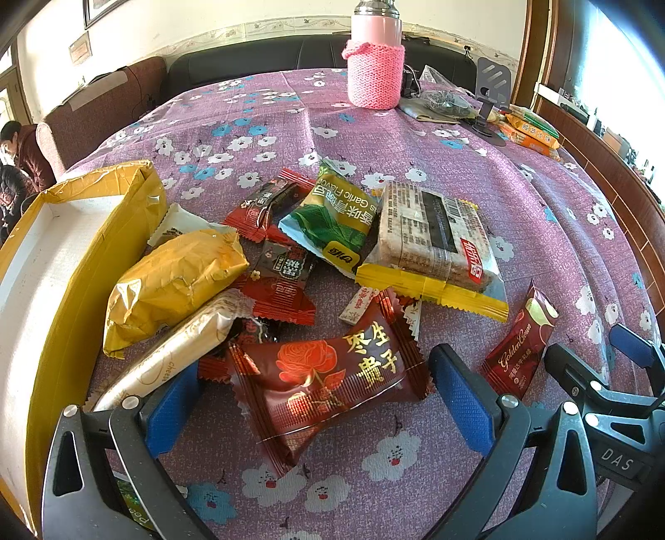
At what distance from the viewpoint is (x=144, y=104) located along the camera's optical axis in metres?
1.024

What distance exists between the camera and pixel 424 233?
125 mm

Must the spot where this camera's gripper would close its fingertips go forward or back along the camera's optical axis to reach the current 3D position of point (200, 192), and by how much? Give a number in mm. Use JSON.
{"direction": "forward", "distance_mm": 64}

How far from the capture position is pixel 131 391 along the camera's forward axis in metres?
0.072

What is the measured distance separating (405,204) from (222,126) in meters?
0.235

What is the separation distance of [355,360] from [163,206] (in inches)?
6.73

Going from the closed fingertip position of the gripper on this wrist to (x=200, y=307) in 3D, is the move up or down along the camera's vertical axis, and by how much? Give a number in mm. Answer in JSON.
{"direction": "up", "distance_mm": 20}

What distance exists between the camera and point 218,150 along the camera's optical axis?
0.766 ft

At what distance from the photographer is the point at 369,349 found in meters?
0.088

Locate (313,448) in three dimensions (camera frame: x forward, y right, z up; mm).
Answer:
(90, -3, -75)

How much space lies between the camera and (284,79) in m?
0.418

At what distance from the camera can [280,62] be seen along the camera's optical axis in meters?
1.017

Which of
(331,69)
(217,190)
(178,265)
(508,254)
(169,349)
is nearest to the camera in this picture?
(169,349)

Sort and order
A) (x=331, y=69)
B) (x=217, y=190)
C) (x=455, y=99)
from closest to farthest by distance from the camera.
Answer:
(x=217, y=190)
(x=455, y=99)
(x=331, y=69)

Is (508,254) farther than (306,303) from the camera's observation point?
Yes

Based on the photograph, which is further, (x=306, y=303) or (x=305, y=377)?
(x=306, y=303)

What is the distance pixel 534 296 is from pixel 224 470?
19.0cm

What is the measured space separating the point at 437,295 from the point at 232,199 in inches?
6.26

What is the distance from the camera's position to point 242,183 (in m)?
0.196

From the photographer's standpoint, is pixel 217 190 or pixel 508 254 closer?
pixel 508 254

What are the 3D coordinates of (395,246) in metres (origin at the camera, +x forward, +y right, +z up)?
(0.117, 0.035, 0.012)

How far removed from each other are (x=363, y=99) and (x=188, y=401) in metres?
0.378

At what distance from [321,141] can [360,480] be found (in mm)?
267

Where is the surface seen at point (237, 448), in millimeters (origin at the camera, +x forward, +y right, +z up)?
(89, -37, -78)

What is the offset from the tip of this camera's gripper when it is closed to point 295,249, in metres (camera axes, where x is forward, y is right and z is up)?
(0.002, -0.013, 0.047)

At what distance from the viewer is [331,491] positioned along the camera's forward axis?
7.8 centimetres

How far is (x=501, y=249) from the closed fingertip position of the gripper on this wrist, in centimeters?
14.7
